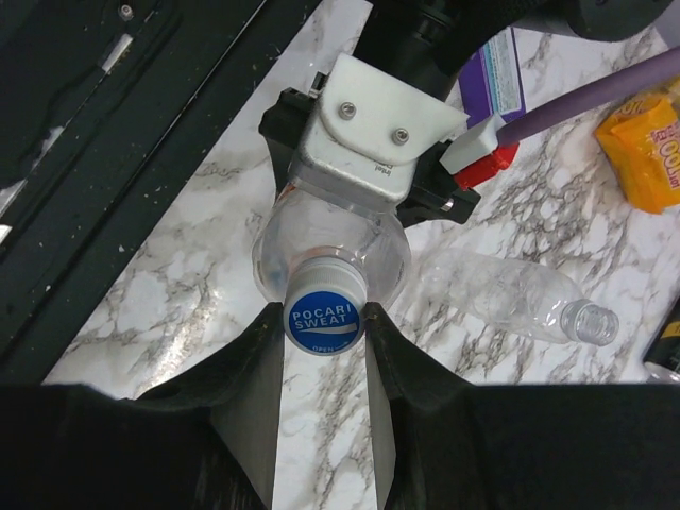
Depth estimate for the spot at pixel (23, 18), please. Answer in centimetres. 31.6 centimetres
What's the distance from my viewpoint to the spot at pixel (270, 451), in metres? 0.102 metres
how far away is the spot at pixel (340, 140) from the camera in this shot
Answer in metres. 0.137 metres
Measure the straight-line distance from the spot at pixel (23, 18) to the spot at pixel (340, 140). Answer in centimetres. 33.4 centimetres
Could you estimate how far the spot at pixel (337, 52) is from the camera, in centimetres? 40.5 centimetres
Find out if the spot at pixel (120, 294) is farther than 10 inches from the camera yep
